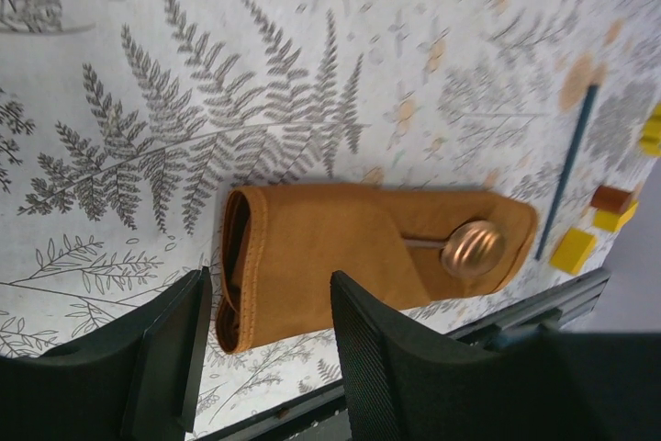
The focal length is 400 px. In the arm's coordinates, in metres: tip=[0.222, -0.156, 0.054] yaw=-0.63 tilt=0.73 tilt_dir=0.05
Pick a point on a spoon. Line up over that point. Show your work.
Spoon: at (473, 247)
Spot straight below the gripper: (219, 236)
Offset right in the picture: about 0.194 m
Offset up in the picture: about -0.058 m
Picture right, in the arm's axes = (cos(yaw), sin(yaw)) = (cos(-0.63), sin(-0.63)) = (0.808, -0.589)
Picture up, in the arm's axes = (-sin(yaw), cos(yaw)) = (0.589, 0.808)
Move = offset right * picture right + offset up * picture up = 0.194 * (0.808, -0.589) + (-0.058) * (0.589, 0.808) = (0.123, -0.161) m
Goal = tip + move = (0.222, -0.156) + (0.123, -0.161) = (0.345, -0.317) m
Length of the move = sqrt(0.123^2 + (-0.161)^2) = 0.203 m
Lined up already (within 0.02 m)? 0.203 >= 0.02, so no
